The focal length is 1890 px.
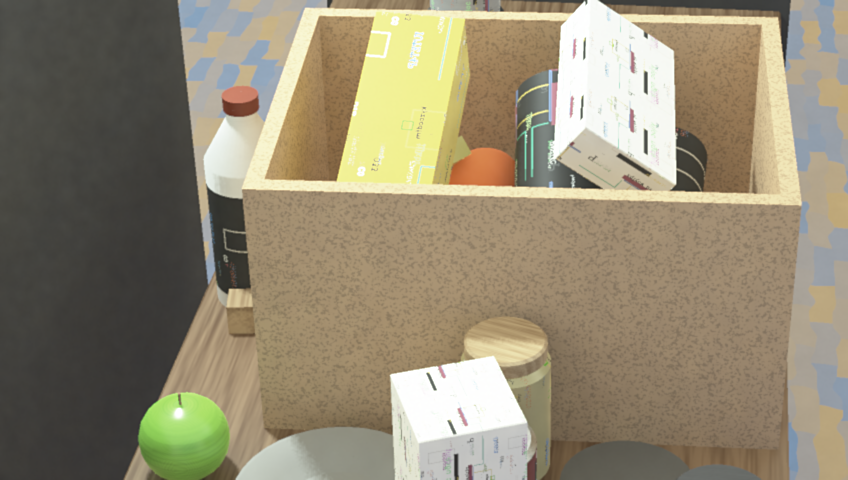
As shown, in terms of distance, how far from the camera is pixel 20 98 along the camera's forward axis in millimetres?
1719

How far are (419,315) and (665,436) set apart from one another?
0.705 ft

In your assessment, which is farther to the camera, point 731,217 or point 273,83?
point 273,83

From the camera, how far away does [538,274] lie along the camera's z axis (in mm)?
1383

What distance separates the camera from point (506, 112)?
5.378ft

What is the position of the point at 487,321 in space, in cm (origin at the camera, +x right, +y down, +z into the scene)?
(4.7, 6.0, 139.4)

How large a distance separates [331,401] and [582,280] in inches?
8.94

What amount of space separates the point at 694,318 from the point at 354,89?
0.408 metres

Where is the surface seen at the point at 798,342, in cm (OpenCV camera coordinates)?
(62.8, 17.2, 317.0)

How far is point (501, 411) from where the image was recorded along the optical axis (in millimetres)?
1162

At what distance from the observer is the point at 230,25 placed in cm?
424.4

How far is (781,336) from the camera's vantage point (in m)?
1.391

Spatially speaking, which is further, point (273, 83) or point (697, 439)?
point (273, 83)

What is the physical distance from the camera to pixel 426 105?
1445 mm

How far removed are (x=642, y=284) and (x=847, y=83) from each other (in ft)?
8.793

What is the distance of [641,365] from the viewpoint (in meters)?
1.418

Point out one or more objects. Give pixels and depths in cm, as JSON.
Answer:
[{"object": "block", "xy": [240, 311], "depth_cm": 158.4}]

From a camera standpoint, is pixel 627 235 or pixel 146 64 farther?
pixel 146 64
